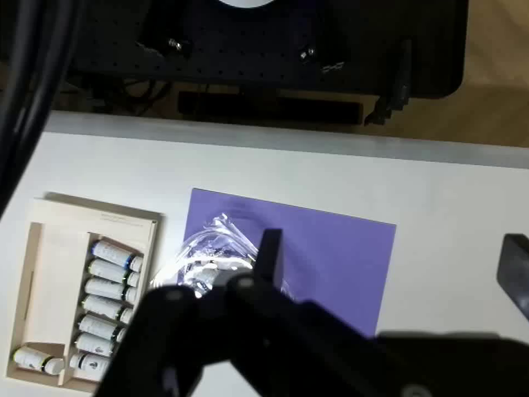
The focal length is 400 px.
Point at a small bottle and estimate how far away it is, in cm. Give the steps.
Pixel: (32, 359)
Edges: (13, 353), (62, 369)
Span in the image = √((62 − 13)² + (369 − 353)²) = 52 px
Physical span ≈ 8.1 cm
Distance from the camera = focal length × physical span / span in the image = 400 × 8.1 / 52 = 62.3 cm
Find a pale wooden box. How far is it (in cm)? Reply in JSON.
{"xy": [71, 221], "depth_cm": 61.2}
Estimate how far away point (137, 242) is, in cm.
62.2
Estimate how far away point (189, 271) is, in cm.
62.8
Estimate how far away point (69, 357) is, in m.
0.621
